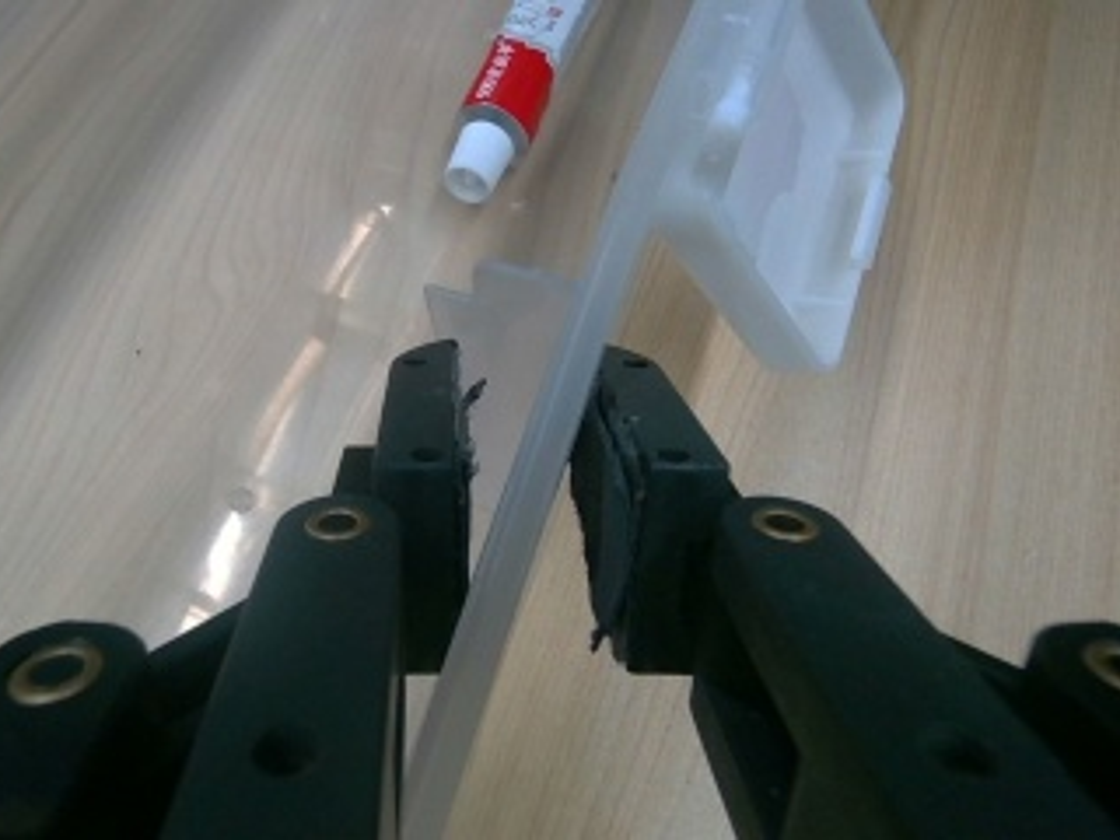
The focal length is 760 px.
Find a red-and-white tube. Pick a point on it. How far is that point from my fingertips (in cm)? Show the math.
Where the fingertips would meet: at (533, 434), depth: about 11.2 cm
Red-and-white tube: at (509, 106), depth: about 19.7 cm
Ahead = object depth - fingertip depth = 19.7 - 11.2 = 8.5 cm
Right of the fingertips: about 0.1 cm
Down from the fingertips: about -8.4 cm
Total distance = sqrt(ahead^2 + right^2 + down^2) = sqrt(8.5^2 + 0.1^2 + (-8.4)^2) = 12.0 cm
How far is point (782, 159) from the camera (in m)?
0.13
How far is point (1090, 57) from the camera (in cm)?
21.9
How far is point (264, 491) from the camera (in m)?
0.18
